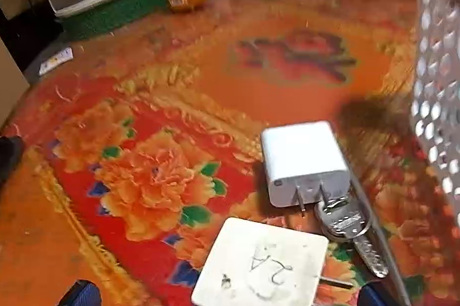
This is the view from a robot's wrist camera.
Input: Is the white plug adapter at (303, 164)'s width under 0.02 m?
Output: No.
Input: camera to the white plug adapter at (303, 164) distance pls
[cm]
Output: 15.3 cm.
